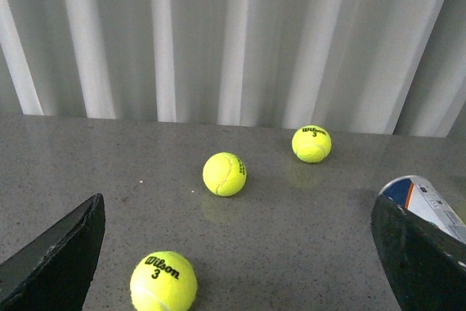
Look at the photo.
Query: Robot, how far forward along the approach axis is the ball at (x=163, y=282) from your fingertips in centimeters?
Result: 12.2 centimeters
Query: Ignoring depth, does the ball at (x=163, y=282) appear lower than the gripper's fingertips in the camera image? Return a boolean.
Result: true
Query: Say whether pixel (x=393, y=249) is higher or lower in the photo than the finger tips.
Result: lower
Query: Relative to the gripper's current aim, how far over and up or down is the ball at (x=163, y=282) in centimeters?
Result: 4.9 centimeters left and 20.2 centimeters down
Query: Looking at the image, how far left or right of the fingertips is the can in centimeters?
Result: 25.2 centimeters right
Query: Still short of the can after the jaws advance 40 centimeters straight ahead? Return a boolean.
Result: false
